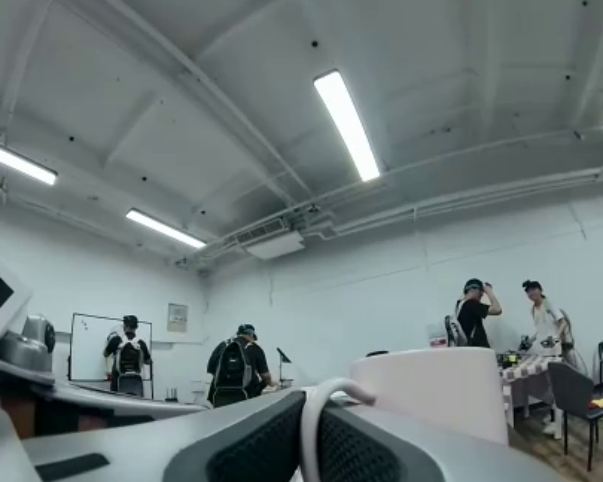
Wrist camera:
Prompt: Estimate the depth separation of pixel [323, 180] relative to pixel [235, 110].
[A] 2.34 meters [B] 1.18 meters
Response: B

Prompt: How far is pixel [335, 100] from where the picture was taken?
[A] 1.61 meters [B] 0.89 meters
Response: A

Prompt: Tell me the distance from the viewpoint to pixel [492, 325].
[A] 4.44 meters [B] 2.07 meters [C] 9.50 meters [D] 0.97 meters
Response: B

Prompt: 4 meters — is pixel [472, 326] closer than that to the camera?
[A] Yes [B] No
Response: A

Prompt: Between pixel [448, 274] and pixel [323, 180], how far is it?
[A] 3.64 meters [B] 2.20 meters
Response: B

Prompt: Tell me which of pixel [448, 274] and pixel [515, 368] is more distant from the lens.
[A] pixel [448, 274] [B] pixel [515, 368]
Response: A

Prompt: Estimate the distance that separates pixel [515, 368] and pixel [335, 100].
[A] 2.58 meters [B] 4.22 meters
Response: A

